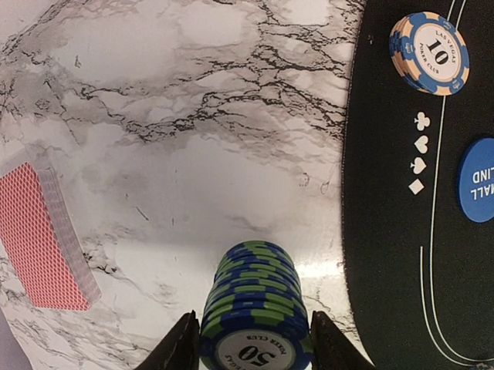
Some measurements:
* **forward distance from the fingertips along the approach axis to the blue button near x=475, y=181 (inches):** 1.4
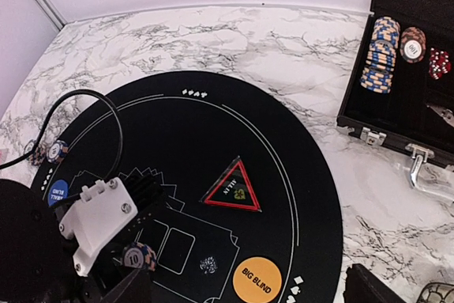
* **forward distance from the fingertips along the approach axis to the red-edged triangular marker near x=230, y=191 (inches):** 7.2
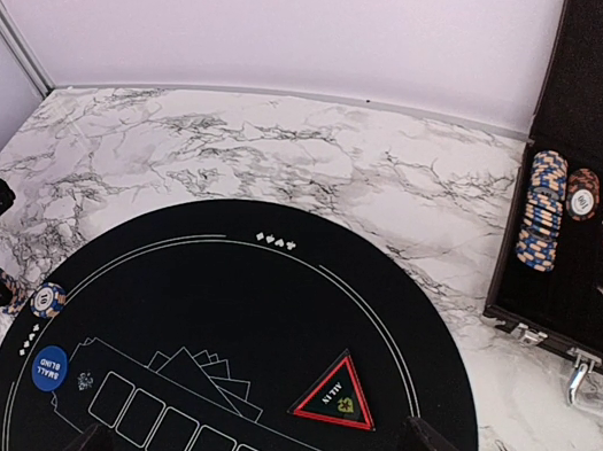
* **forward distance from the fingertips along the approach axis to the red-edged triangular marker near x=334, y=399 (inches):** 5.7
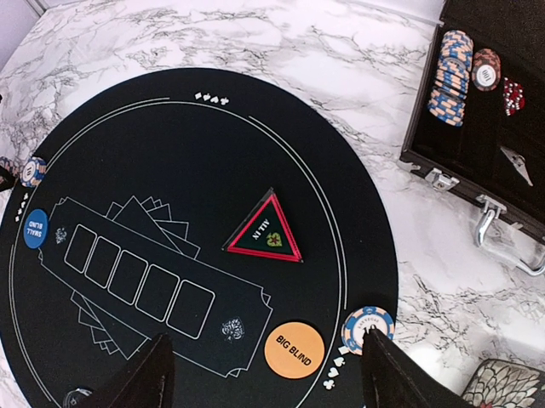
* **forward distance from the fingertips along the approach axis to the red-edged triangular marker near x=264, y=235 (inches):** 5.8
